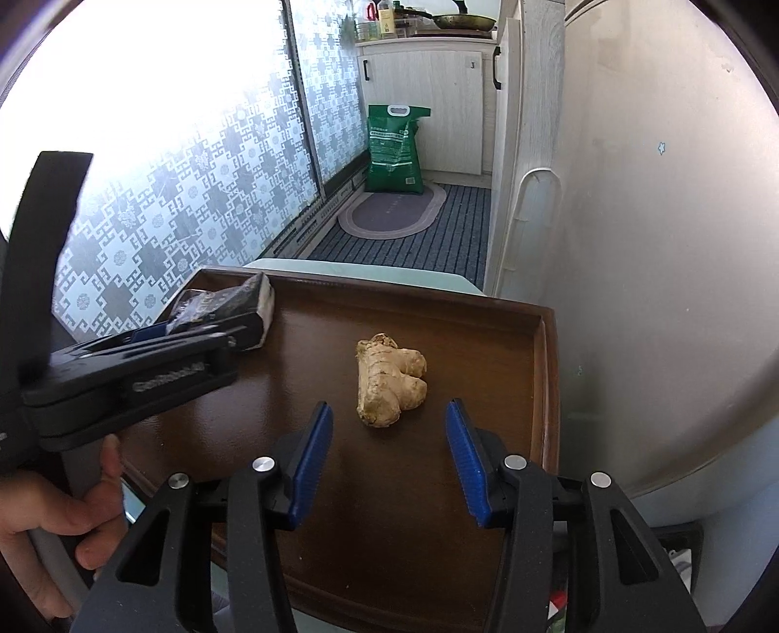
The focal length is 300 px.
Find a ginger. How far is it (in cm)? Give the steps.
Position in the image: (390, 387)
Endpoints: (358, 380), (422, 379)
Span in pixels = sqrt((422 - 358)**2 + (380 - 379)**2) = 64 px
True span ~ 3.0 cm
Depth = focal length * true span / span in pixels = 300 * 3.0 / 64 = 14.1 cm
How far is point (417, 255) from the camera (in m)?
0.93
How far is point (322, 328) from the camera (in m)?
0.18
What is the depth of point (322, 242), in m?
1.03
